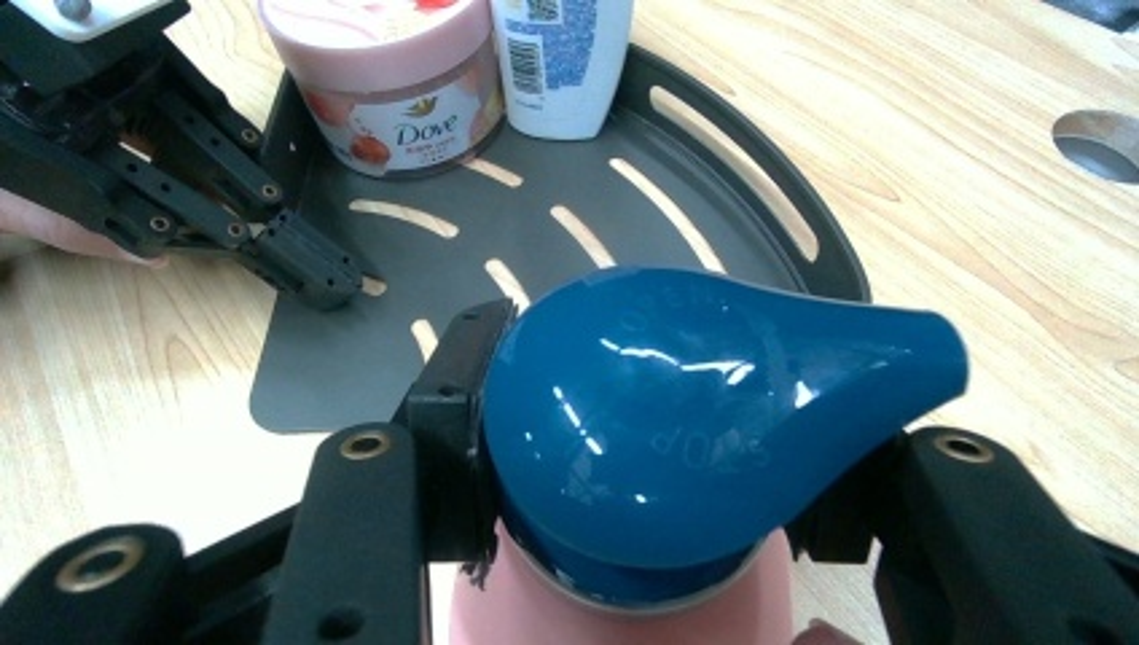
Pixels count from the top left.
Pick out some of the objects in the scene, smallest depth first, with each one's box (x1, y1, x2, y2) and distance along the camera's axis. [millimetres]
pink Dove jar: [258, 0, 505, 177], 230 mm
white blue bottle: [492, 0, 634, 140], 245 mm
dark gray plastic tray: [250, 48, 870, 433], 271 mm

